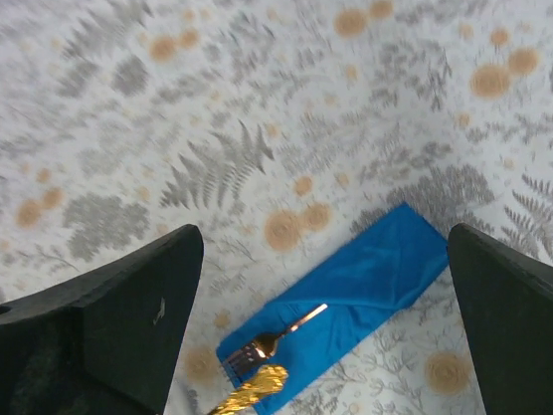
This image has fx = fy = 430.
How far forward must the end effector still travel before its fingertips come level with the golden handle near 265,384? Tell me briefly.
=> 0.026 m or so.
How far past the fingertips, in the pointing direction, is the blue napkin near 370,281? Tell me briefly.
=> Around 0.114 m forward.
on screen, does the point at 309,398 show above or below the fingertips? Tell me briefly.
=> In the shot, the point at 309,398 is below the fingertips.
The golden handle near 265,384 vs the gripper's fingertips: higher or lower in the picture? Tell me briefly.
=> The golden handle near 265,384 is lower in the picture.
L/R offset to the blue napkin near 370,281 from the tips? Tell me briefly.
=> Just about 0.044 m right.
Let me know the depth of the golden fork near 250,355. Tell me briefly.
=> The depth is 0.434 m.
